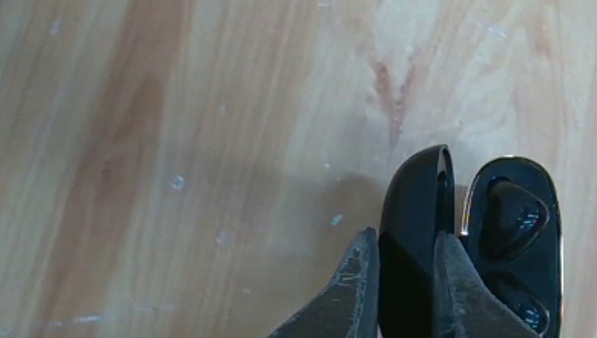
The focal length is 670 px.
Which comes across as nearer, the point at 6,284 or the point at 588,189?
the point at 6,284

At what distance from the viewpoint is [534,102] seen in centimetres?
19.2

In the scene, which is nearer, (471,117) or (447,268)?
(447,268)

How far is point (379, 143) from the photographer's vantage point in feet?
0.588

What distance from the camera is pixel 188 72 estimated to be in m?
0.170

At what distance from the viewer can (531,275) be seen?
0.468 ft

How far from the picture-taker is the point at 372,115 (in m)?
0.180

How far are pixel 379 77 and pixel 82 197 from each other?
80mm

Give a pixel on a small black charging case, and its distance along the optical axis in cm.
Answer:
[416,198], 14.1 cm

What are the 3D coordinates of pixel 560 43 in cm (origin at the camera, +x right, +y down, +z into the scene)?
(8.2, -3.9, 19.6)

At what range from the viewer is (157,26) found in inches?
6.68

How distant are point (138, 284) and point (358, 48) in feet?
0.268

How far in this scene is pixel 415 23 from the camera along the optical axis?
185 mm

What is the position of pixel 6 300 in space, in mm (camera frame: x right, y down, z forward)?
(-62, 29, 156)

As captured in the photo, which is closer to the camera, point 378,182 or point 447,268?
point 447,268

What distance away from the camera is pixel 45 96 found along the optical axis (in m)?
0.163

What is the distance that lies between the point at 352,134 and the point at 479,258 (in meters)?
0.052
